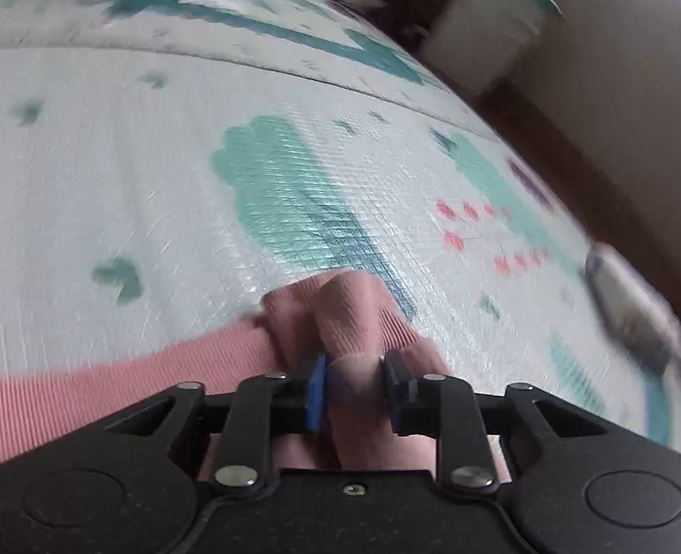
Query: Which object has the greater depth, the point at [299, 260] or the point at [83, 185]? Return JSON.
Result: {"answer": "point at [299, 260]"}
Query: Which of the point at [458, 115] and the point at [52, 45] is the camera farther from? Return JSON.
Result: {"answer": "point at [458, 115]"}
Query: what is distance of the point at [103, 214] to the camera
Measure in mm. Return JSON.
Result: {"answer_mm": 166}
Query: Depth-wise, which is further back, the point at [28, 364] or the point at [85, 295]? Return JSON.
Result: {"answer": "point at [85, 295]"}
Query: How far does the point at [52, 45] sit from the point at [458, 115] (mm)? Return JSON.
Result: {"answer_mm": 735}
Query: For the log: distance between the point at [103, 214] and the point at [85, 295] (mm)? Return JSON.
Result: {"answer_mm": 48}
